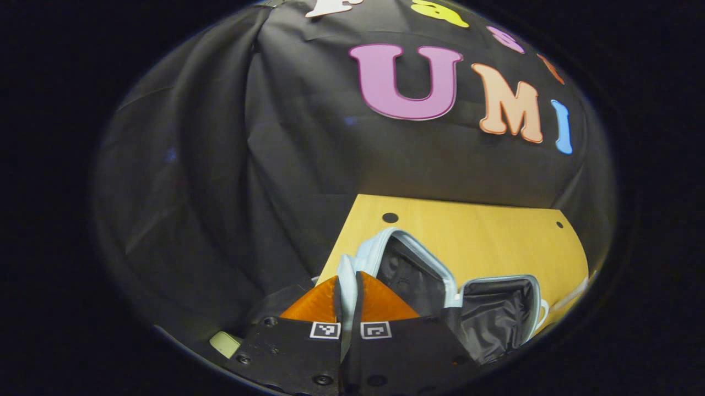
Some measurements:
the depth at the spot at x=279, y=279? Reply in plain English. Estimated at 0.674 m.
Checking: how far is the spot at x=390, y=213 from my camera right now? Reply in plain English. I'd say 0.565 m.
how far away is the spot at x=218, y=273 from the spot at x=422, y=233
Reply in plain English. The distance is about 0.703 m.
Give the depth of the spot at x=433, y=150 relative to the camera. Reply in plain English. 0.494 m or so.
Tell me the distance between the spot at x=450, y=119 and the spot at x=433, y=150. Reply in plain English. Just about 0.132 m.
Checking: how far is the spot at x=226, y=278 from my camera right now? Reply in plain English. Somewhere near 0.471 m.
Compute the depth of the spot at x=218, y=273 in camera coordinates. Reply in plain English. 0.446 m, roughly.
